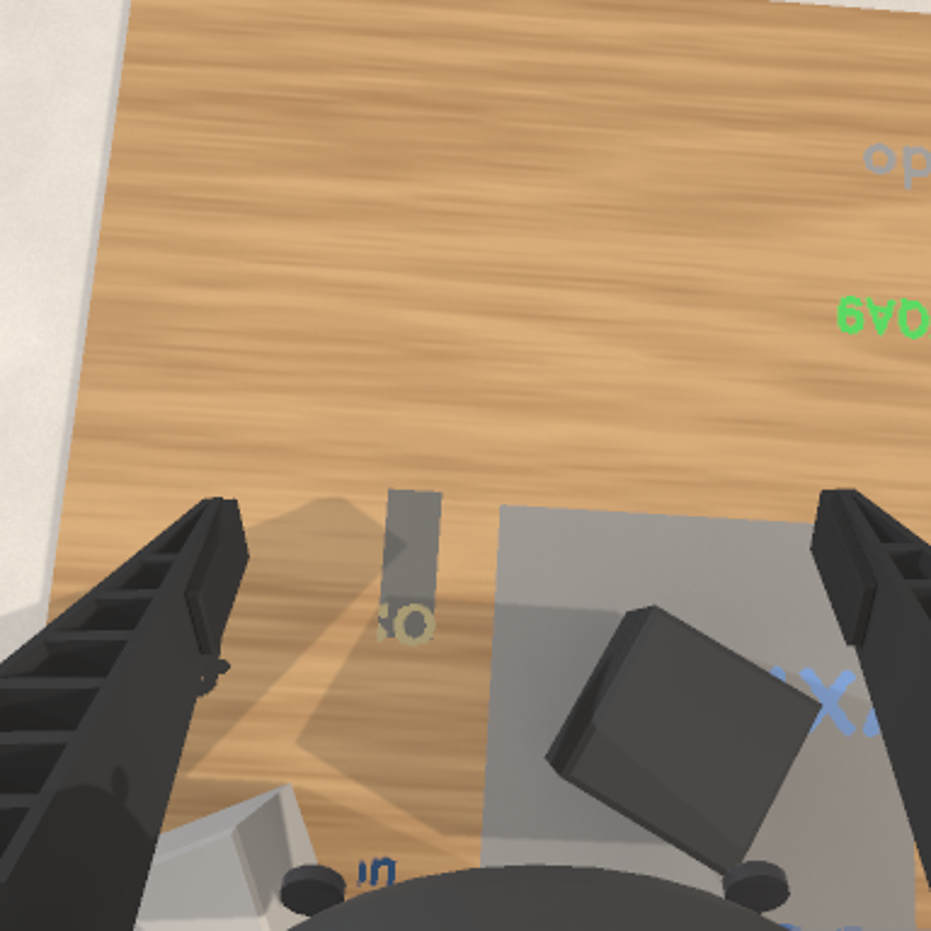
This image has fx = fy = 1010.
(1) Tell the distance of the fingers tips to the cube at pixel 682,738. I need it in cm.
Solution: 4.4 cm.
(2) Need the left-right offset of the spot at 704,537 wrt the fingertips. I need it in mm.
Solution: 36 mm to the right.
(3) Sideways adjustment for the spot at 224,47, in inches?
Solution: 2.5 in to the left.
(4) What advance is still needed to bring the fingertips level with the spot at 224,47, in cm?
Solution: 10.5 cm.
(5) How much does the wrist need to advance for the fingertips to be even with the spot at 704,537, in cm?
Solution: 3.6 cm.
